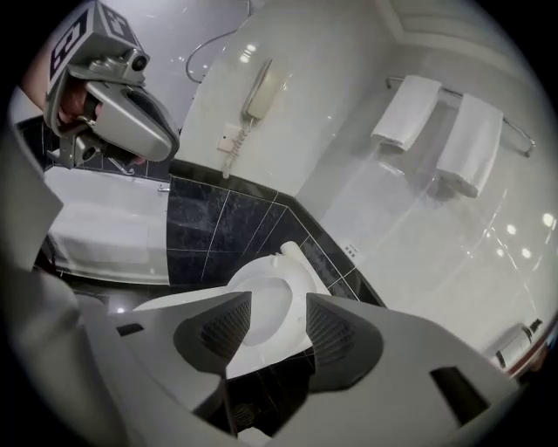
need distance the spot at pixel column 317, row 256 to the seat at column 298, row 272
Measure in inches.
About 8.0 inches.

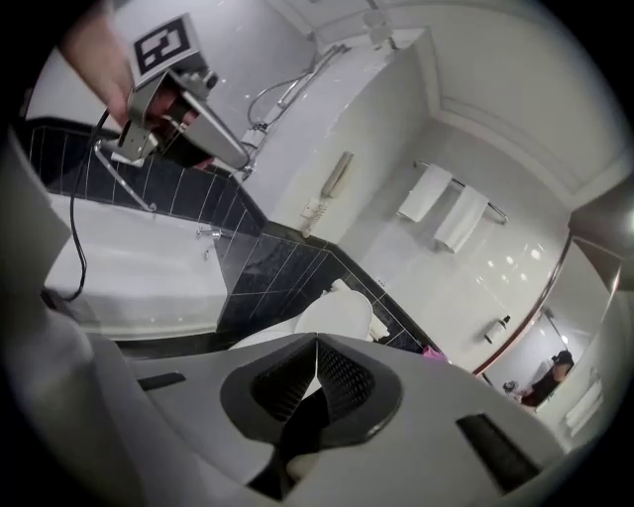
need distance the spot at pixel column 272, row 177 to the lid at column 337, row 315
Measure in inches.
About 29.4 inches.

